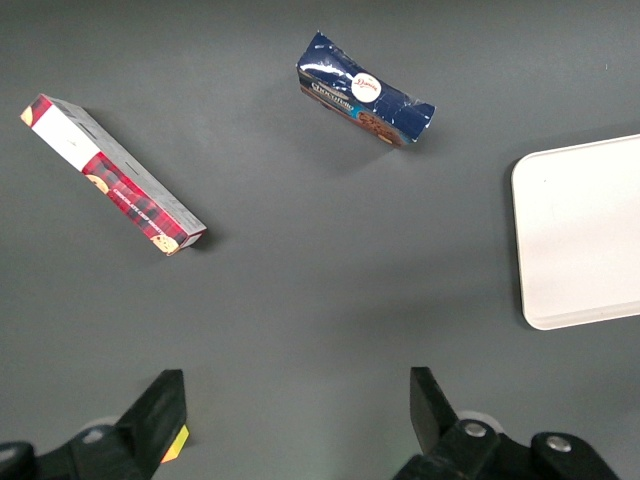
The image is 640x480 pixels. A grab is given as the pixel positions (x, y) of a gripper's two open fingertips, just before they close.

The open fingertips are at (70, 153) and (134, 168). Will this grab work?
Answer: No

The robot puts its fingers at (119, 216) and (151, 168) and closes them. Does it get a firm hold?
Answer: Yes

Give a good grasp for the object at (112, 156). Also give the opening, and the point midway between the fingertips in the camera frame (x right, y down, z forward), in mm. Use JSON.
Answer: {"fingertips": [[100, 199], [147, 163]], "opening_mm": 80, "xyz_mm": [-255, -82, 495]}

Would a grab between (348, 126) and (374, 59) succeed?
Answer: Yes

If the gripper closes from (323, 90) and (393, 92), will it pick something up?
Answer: No

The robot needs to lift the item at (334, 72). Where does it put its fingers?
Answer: [[348, 123], [377, 65]]

